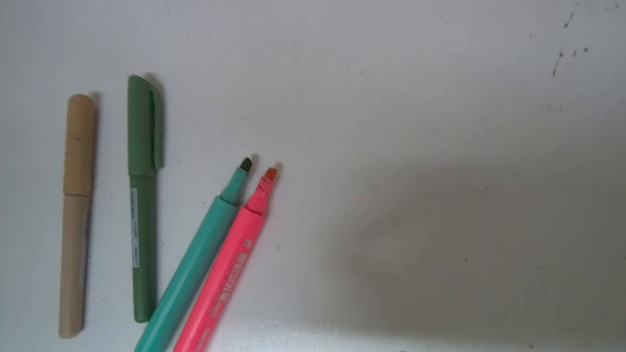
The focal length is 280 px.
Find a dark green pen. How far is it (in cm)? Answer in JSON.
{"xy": [146, 114], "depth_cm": 17.1}
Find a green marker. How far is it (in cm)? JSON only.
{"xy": [212, 232], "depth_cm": 15.6}
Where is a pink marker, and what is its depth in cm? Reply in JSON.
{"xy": [248, 225], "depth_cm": 15.5}
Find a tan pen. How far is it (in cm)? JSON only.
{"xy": [80, 137], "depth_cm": 17.4}
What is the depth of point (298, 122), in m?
0.170
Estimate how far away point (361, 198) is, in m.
0.163
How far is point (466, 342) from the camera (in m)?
0.151
